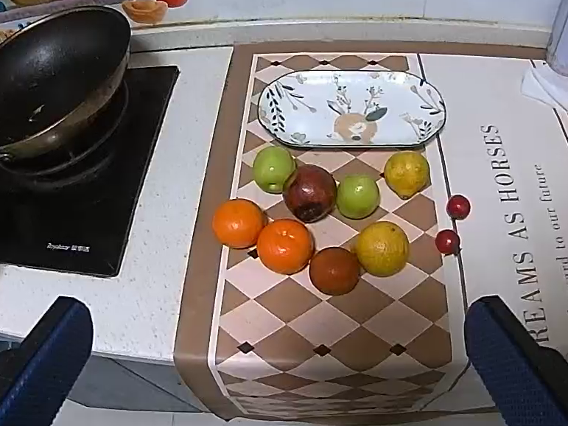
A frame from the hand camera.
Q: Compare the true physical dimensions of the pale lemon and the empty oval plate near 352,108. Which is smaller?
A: The pale lemon.
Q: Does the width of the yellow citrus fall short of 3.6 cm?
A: No.
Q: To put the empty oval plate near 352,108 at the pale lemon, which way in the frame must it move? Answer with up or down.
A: Down.
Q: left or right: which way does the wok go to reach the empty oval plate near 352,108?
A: Right.
